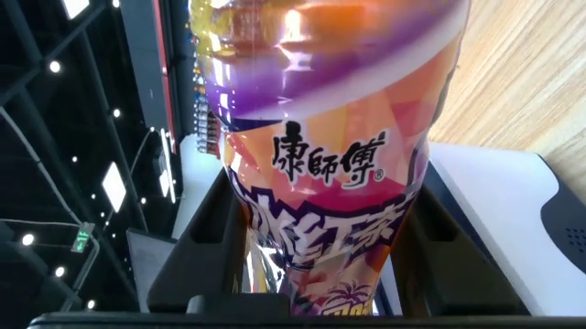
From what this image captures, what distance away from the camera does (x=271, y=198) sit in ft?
0.242

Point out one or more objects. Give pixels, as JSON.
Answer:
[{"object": "wooden counter", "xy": [536, 73]}, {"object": "white scanner", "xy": [499, 210]}, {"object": "colourful drink bottle", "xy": [330, 137]}]

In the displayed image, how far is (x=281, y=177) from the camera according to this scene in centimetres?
6.9

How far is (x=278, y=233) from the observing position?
0.080 metres

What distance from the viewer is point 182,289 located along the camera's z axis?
6.7cm

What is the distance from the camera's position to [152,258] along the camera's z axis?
70.3 centimetres
